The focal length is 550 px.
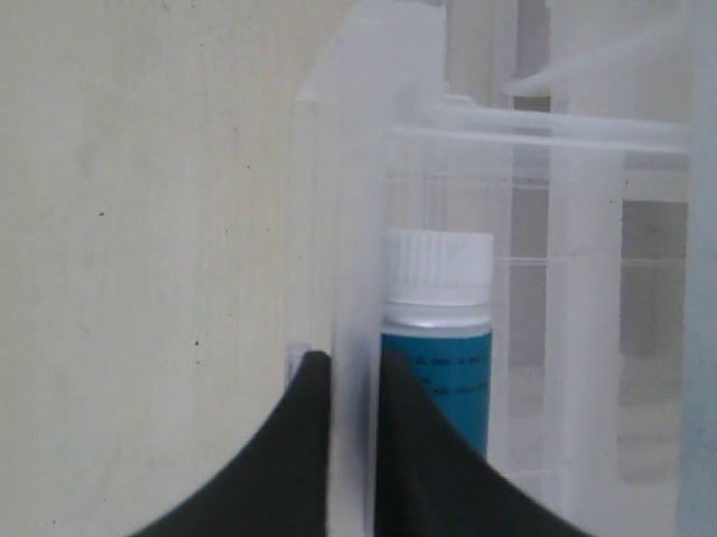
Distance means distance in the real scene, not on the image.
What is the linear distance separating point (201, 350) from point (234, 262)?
52mm

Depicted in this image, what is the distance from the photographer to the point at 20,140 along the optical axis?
0.279 meters

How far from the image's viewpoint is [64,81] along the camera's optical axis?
11.19 inches

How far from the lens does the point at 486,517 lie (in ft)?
0.206

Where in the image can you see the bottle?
[437, 335]

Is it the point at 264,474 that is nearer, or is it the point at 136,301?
the point at 264,474

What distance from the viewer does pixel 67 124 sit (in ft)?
0.934

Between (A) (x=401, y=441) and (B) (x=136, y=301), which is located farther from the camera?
(B) (x=136, y=301)

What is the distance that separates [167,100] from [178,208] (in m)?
0.059

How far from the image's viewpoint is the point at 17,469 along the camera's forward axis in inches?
10.91

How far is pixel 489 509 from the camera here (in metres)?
0.064

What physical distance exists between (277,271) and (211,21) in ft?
0.469

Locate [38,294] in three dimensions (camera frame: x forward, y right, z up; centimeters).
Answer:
(28.1, -16.0, -2.5)

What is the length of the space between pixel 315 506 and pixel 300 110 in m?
0.279

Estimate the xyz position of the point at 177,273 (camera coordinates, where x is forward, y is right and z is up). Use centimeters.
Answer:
(30.1, -9.7, -1.5)

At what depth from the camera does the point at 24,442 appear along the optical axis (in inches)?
10.95

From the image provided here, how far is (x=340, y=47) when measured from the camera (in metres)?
0.324

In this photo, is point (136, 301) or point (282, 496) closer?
point (282, 496)
